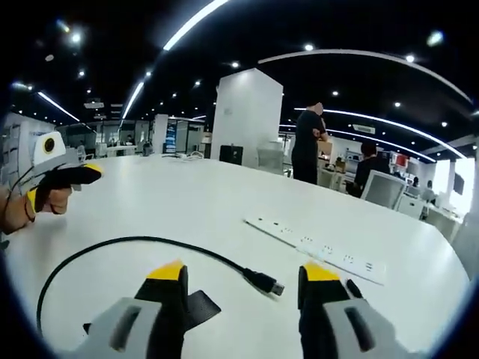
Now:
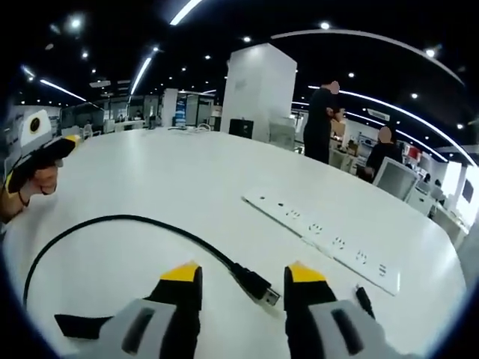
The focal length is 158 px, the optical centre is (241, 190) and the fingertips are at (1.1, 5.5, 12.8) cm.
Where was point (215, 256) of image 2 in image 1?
[228, 265]
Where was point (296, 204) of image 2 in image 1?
[289, 222]
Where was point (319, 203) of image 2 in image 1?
[309, 219]
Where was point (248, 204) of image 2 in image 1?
[247, 225]
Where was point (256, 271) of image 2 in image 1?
[262, 272]
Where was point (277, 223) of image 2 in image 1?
[273, 238]
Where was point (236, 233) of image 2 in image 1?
[241, 248]
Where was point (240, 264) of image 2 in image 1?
[249, 268]
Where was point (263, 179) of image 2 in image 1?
[258, 203]
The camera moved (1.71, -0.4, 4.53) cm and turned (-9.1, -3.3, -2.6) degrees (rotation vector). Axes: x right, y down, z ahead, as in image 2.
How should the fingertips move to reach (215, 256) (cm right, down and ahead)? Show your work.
Same point in image 1: (228, 265)
Lens distortion: too large to triangulate
Depth: about 15.1 cm
Right of the camera: about -2.7 cm
Down from the camera: about 6.7 cm
From the fingertips = (right, down, depth) - fingertips = (-2.7, 6.7, 15.1) - (1.1, 5.5, 12.8) = (-3.8, 1.2, 2.3) cm
If I closed now, would that point be between the fingertips? no
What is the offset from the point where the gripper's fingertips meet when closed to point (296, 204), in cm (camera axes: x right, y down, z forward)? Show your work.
Same point in image 1: (289, 222)
Lens distortion: small
Corrected for the turn = (289, 222) rotated by (9.1, 3.3, 2.6) degrees = (297, 199)
Shift in y = 199 - 204 = -5 px, too small to triangulate
Depth: about 27.3 cm
Right of the camera: about 10.0 cm
Down from the camera: about 2.5 cm
From the fingertips = (right, down, depth) - fingertips = (10.0, 2.5, 27.3) - (1.1, 5.5, 12.8) = (8.9, -3.0, 14.5) cm
If I closed now, would that point be between the fingertips? no
